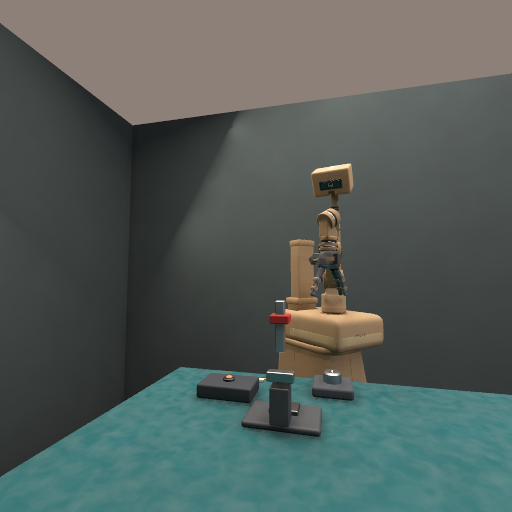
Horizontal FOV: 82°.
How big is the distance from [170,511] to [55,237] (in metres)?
1.860

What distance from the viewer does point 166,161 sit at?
8.242 feet

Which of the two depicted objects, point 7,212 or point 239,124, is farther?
point 239,124

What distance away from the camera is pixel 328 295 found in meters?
1.266

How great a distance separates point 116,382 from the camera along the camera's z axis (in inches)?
93.58

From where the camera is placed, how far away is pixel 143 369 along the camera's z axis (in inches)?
95.70

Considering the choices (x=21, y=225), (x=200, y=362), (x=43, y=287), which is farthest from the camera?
(x=200, y=362)

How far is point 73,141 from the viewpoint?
2.005 metres

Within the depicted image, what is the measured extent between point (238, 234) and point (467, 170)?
1.632 meters

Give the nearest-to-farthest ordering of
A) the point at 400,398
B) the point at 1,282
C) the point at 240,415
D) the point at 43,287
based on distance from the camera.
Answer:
1. the point at 240,415
2. the point at 400,398
3. the point at 1,282
4. the point at 43,287

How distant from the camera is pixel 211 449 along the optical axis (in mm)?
656

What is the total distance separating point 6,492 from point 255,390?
0.611 metres

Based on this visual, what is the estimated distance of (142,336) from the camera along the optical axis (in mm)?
2454

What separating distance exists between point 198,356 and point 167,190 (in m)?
1.387

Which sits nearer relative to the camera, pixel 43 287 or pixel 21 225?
pixel 21 225

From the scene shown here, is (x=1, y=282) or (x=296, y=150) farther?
(x=296, y=150)

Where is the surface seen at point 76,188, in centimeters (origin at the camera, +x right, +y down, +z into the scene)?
(-123.2, -46.3, 202.4)

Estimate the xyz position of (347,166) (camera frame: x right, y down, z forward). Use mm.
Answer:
(435, -425, 1402)

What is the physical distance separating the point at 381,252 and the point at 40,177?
2.231 metres

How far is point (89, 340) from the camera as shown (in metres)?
2.116

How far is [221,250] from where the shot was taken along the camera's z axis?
7.670ft

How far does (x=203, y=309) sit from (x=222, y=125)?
59.02 inches

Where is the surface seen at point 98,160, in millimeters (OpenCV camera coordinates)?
(-1186, -719, 2222)
